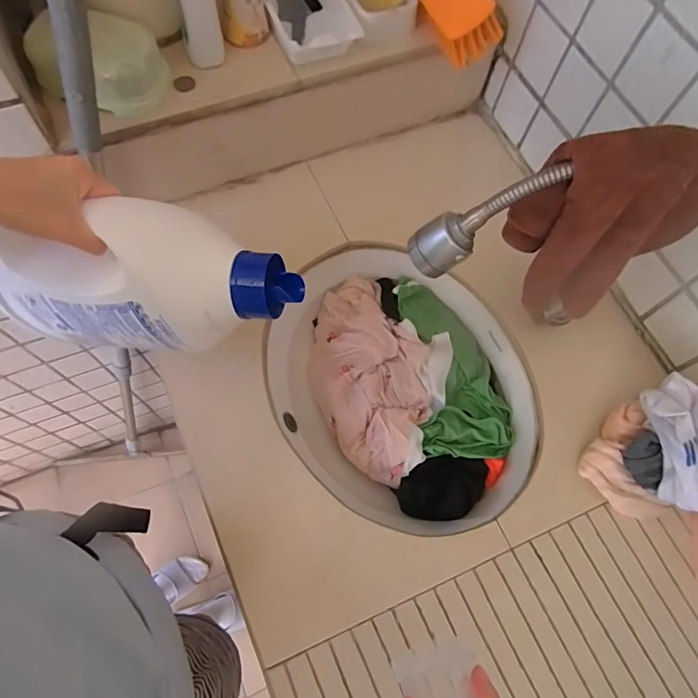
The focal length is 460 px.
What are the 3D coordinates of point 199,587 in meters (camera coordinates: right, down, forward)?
(-0.424, 0.682, 1.190)

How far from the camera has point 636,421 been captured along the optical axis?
53.1cm

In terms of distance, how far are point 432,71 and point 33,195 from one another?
570mm

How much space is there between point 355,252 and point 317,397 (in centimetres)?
21.7

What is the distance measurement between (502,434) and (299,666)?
374 millimetres

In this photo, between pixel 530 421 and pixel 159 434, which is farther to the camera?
pixel 159 434

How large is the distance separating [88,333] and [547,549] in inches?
21.48

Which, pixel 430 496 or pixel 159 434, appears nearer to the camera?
pixel 430 496

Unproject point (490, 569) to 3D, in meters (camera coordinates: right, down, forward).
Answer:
(0.155, 0.249, 0.486)

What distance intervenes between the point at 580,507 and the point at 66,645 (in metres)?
0.523

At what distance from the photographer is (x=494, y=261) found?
63.3 centimetres

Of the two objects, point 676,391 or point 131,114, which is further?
point 131,114

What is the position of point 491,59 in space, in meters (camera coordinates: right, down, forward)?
(0.205, -0.412, 0.737)

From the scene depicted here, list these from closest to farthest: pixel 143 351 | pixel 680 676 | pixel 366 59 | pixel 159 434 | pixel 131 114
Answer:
pixel 680 676 < pixel 131 114 < pixel 366 59 < pixel 143 351 < pixel 159 434

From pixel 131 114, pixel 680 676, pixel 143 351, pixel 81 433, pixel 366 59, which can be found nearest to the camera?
pixel 680 676

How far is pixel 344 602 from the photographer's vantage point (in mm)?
464

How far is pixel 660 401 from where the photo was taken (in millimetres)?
498

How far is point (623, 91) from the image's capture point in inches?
22.46

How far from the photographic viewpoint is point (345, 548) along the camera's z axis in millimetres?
495

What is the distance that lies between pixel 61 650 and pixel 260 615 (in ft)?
0.830

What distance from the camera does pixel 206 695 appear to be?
0.461 m

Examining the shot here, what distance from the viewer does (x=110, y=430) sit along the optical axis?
1253 mm

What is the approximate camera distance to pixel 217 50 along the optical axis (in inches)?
23.87
